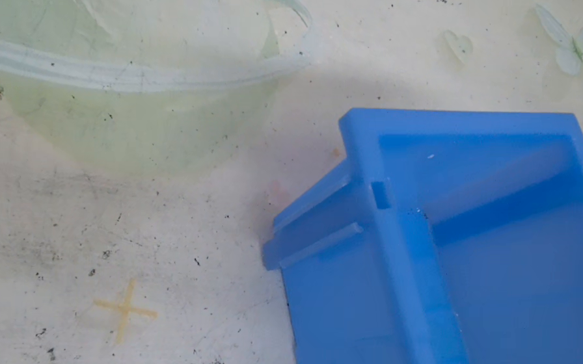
* **viewer distance to the spot at (386, 93):** 37 cm.
* **closest between the spot at (186, 288) and the spot at (275, 20):** The spot at (186, 288).
* **distance camera to the spot at (257, 18):** 34 cm.
* **d(the spot at (306, 125), the spot at (275, 20)):** 8 cm.
* **distance from the spot at (236, 354) to the spot at (386, 93):** 23 cm.
* **the spot at (306, 125) distance from viewpoint:** 32 cm.
* **distance between the spot at (50, 198) and the spot at (186, 288):** 9 cm.
* **measured depth of the spot at (236, 354):** 24 cm.
